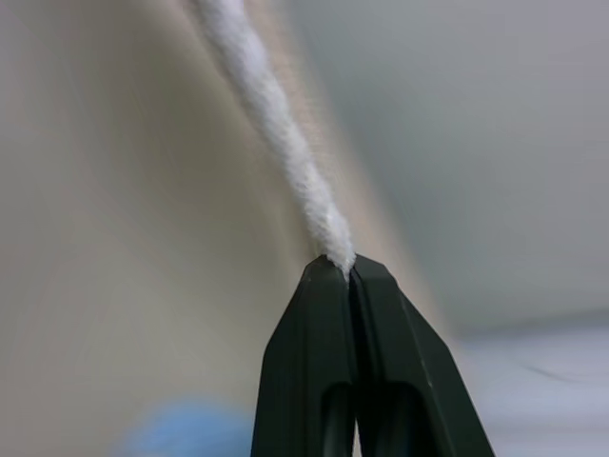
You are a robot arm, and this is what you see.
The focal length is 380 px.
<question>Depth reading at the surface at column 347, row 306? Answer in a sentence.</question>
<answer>I'd estimate 7.4 cm.</answer>
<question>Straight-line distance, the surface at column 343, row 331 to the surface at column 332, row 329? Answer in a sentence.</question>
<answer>They're about 0.2 cm apart.</answer>
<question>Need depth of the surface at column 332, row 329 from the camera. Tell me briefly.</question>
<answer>6.6 cm.</answer>
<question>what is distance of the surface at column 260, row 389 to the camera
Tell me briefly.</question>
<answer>Depth: 6.1 cm.</answer>
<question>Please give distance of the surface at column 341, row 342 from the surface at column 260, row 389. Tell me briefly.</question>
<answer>Roughly 1.5 cm.</answer>
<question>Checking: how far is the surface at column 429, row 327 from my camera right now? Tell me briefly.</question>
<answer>7.0 cm.</answer>
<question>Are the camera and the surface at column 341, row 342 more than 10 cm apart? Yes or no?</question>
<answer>no</answer>
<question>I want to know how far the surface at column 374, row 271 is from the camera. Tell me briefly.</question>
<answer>About 8.0 cm from the camera.</answer>
